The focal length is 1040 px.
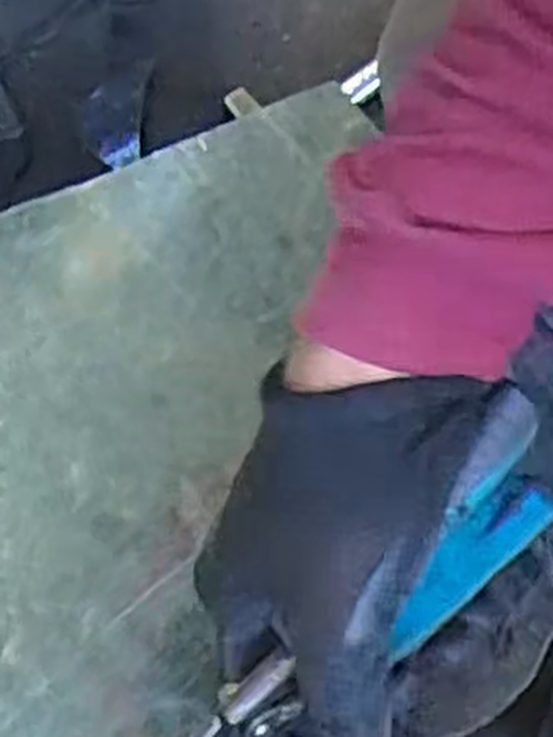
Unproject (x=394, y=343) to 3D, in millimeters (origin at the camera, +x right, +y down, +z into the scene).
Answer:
(33, -7, 293)

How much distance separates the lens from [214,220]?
50.8 centimetres

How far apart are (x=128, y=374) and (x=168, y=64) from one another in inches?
15.13

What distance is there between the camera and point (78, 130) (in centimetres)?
74.0

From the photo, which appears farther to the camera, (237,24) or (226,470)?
(237,24)

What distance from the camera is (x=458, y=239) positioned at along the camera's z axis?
28.1 cm

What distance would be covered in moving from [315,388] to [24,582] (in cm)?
16.0

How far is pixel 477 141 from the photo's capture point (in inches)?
11.00

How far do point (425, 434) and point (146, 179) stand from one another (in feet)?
0.837

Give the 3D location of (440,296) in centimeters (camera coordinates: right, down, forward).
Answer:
(4.5, -2.0, 29.0)

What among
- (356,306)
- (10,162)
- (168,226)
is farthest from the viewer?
(10,162)

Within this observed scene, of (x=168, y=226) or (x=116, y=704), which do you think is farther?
(x=168, y=226)

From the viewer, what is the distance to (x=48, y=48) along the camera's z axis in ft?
2.480

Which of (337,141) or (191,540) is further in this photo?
(337,141)

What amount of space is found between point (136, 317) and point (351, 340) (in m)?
0.188

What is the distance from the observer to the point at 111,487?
42.2 cm

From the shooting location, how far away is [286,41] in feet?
2.566

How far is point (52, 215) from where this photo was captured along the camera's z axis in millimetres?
472

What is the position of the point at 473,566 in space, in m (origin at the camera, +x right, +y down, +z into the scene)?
(0.072, 0.073, 0.380)

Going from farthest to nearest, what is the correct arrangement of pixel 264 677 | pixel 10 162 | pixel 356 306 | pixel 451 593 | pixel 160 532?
1. pixel 10 162
2. pixel 160 532
3. pixel 451 593
4. pixel 264 677
5. pixel 356 306

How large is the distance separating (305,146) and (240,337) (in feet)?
0.405

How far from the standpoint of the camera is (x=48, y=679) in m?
0.378

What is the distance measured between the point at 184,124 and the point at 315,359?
0.496 metres
